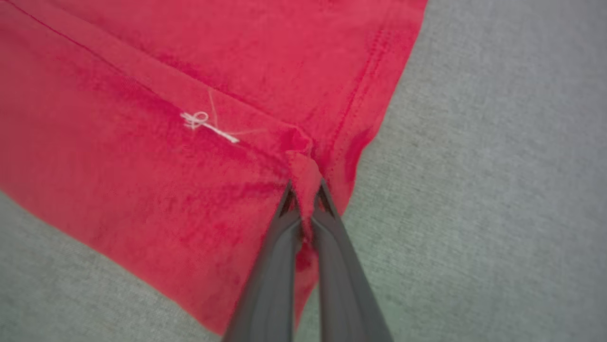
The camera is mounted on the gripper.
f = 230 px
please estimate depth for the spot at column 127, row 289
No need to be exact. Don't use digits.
Ten centimetres
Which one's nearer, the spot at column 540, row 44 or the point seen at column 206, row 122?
The point seen at column 206, row 122
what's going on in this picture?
a dark two-fingered gripper is pinching a fold of red cloth that's lying on a grey surface.
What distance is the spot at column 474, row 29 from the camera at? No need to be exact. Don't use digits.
Thirteen centimetres
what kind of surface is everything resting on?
it's a plain grey surface with a fine, fabric-like texture.
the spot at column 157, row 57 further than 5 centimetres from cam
Yes
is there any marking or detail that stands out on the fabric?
yes, there's a small white squiggle with a loop and a short tail, like a bit of thread or a logo.
